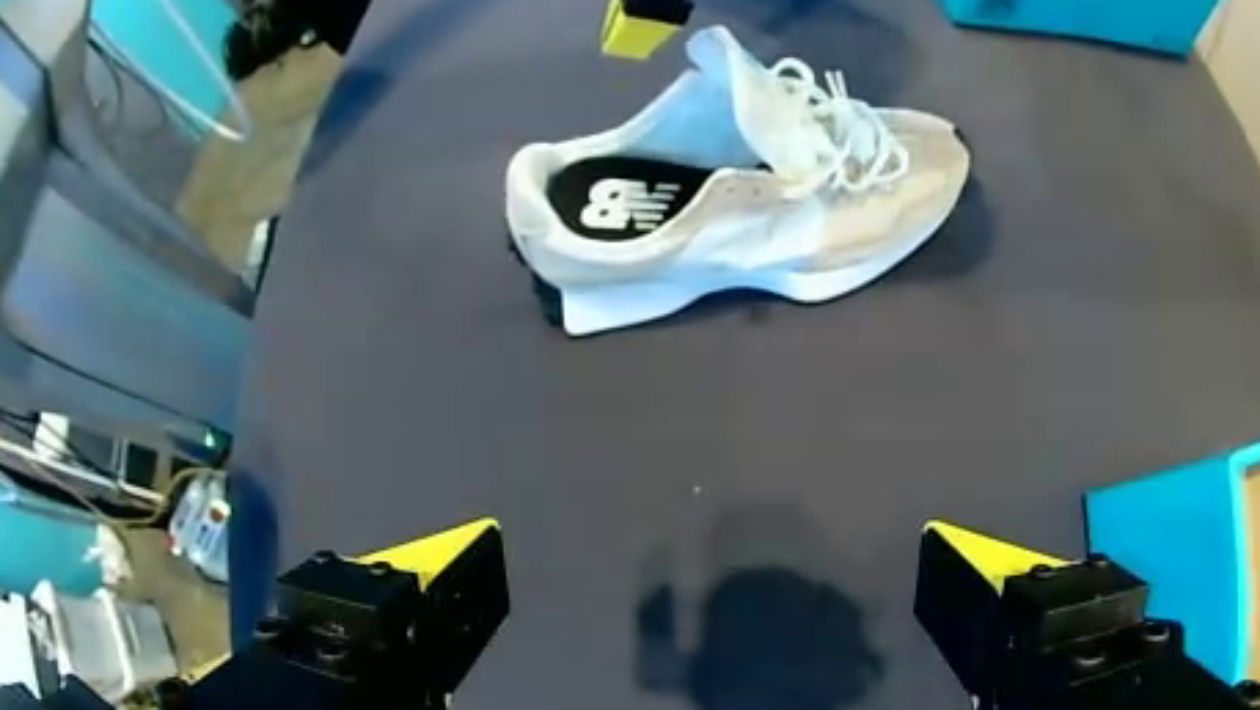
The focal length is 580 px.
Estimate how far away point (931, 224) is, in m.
0.34
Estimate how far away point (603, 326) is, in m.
0.36
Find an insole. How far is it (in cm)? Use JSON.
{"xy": [614, 196], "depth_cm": 32.5}
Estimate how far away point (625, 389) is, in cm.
35.4
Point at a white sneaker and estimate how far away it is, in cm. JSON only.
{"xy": [757, 180], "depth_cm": 27.5}
